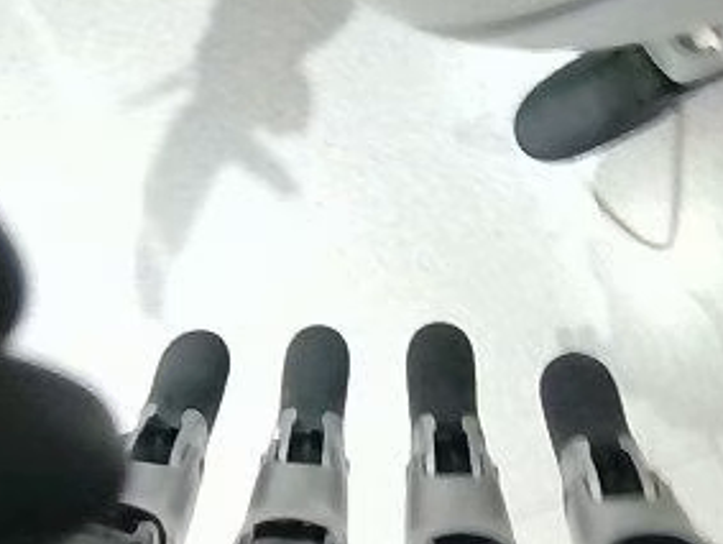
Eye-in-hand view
Q: What depth does the camera see point (389, 213) at, in meters?
A: Roughly 0.548 m from the viewpoint.
Q: How far does the camera sit from point (369, 243), in meters?
A: It's roughly 0.553 m from the lens.
Q: How far away from the viewer does point (371, 478) sit, in meters?
A: Maybe 0.567 m.
Q: Report the point-to-point distance between point (657, 128) and point (371, 478). [meters]
A: Approximately 0.311 m.
